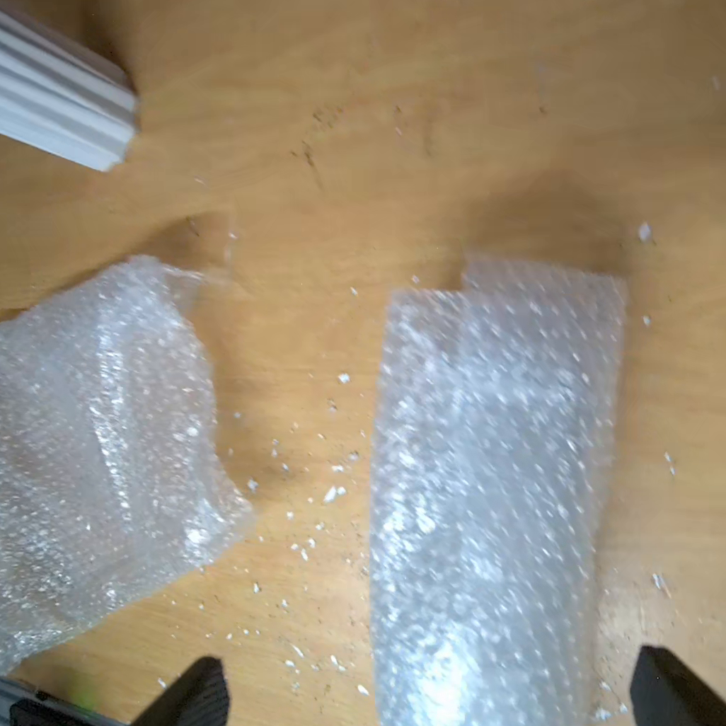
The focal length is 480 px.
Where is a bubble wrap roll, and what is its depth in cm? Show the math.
Position in the image: (502, 357)
Edge pixels: (372, 542), (592, 560)
Apparent size = √((592 - 372)² + (560 - 542)²) = 221 px
Real size ≈ 10.0 cm
Depth = focal length · real size / apparent size = 480 · 10.0 / 221 = 21.7 cm
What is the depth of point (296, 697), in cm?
37.5
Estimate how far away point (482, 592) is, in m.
0.197
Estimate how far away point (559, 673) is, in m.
0.206
